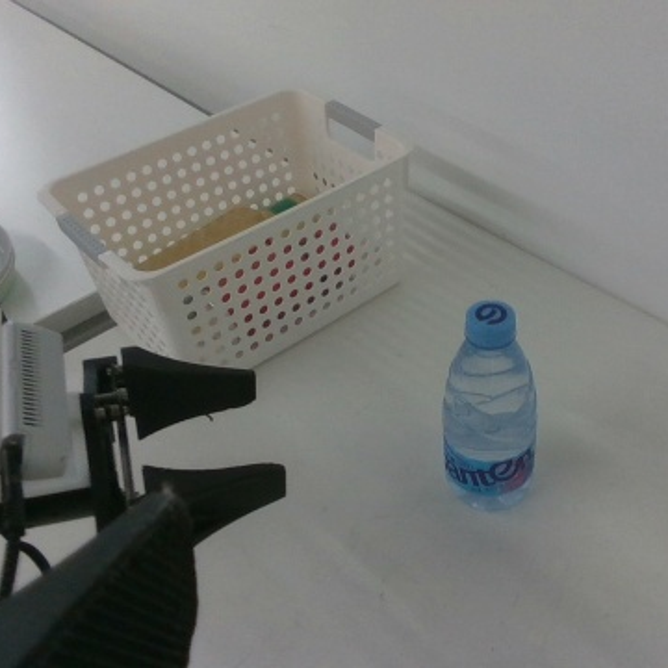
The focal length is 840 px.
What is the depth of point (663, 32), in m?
0.611
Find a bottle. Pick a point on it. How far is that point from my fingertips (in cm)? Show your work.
Where the fingertips would meet: pixel (451, 558), depth ~ 11.9 cm
Bottle: pixel (488, 407), depth ~ 52.7 cm
Forward = object depth - fingertip depth = 52.7 - 11.9 = 40.8 cm
Right of the fingertips ~ 4.6 cm
Down from the fingertips ~ 1.4 cm
Distance = sqrt(forward**2 + right**2 + down**2) = sqrt(40.8**2 + 4.6**2 + 1.4**2) = 41.1 cm
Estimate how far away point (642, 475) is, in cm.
63.0
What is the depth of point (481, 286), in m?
0.803
